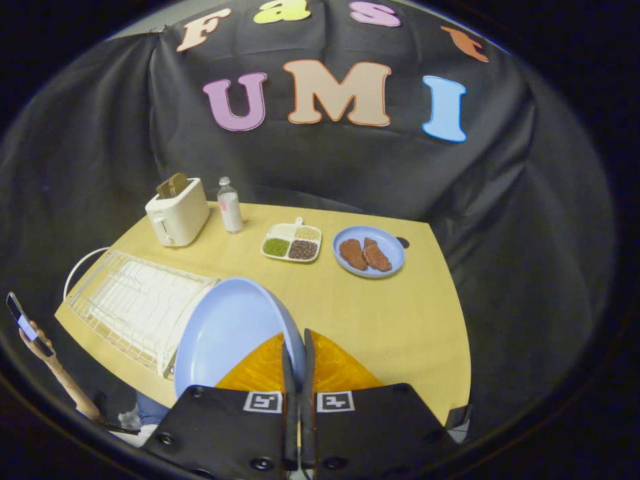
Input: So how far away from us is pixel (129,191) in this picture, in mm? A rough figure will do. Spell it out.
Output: seven hundred seventy millimetres
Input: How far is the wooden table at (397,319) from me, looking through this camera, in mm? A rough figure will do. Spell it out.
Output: four hundred forty-six millimetres
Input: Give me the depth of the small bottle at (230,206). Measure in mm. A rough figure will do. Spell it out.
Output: six hundred twenty-six millimetres
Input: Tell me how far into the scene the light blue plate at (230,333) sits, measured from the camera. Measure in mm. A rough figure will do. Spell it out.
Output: one hundred ninety-eight millimetres
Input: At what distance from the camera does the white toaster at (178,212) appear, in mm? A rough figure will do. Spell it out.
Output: five hundred fifty millimetres
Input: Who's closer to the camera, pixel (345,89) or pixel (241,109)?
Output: pixel (345,89)
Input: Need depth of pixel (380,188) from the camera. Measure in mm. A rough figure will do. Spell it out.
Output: eight hundred forty-five millimetres
